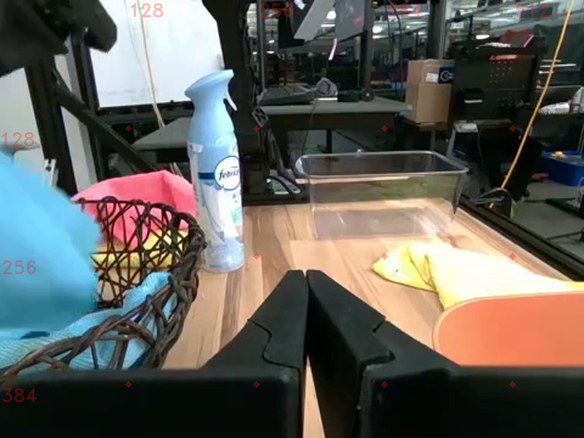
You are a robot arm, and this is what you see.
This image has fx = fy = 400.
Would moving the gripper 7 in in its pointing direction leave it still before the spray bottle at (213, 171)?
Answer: Yes.
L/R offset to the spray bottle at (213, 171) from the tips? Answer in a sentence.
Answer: In the left-right direction, the spray bottle at (213, 171) is displaced from the claw by 3.1 in left.
